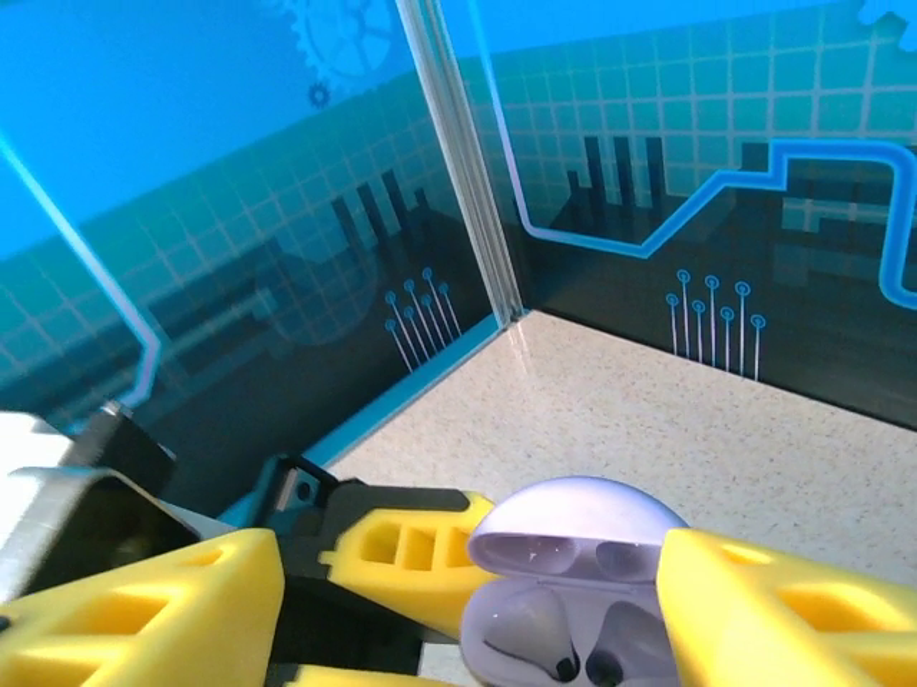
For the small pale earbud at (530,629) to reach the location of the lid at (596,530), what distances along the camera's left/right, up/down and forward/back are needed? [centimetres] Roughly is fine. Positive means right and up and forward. (1, 2, -1)
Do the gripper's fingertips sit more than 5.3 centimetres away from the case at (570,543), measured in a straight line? nope
